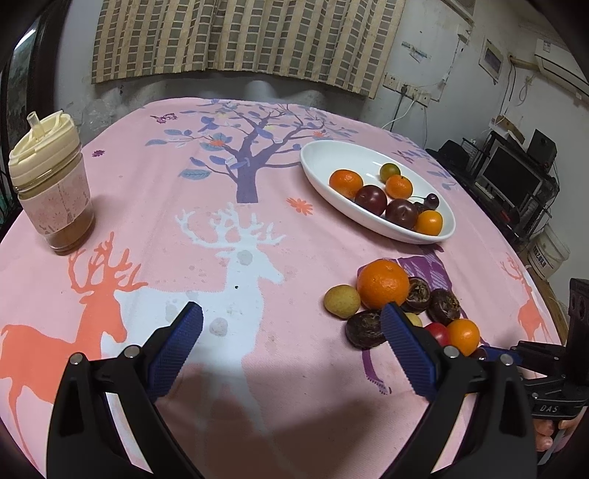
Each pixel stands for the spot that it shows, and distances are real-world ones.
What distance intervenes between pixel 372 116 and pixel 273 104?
740mm

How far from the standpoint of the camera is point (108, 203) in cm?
19.3

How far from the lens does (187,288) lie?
156mm

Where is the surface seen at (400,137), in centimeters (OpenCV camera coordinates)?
(38.3, -36.9, 66.9)

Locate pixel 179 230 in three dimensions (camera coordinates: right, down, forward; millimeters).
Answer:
(-104, -11, 194)

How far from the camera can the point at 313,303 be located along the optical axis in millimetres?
174

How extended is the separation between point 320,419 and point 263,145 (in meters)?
0.380

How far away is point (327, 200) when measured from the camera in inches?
9.88

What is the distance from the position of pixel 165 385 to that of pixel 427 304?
0.207 metres

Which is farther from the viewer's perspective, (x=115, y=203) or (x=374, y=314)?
(x=115, y=203)

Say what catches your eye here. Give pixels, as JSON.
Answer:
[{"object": "straw", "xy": [36, 125]}]

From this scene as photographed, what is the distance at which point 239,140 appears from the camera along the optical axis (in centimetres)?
35.9

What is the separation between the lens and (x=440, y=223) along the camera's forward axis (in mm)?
234

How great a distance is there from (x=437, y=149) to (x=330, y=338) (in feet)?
5.121

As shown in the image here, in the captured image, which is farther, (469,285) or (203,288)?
(469,285)

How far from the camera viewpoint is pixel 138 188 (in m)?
0.220

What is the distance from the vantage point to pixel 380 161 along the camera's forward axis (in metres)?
0.395

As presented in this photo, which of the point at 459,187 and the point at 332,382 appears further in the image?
the point at 459,187
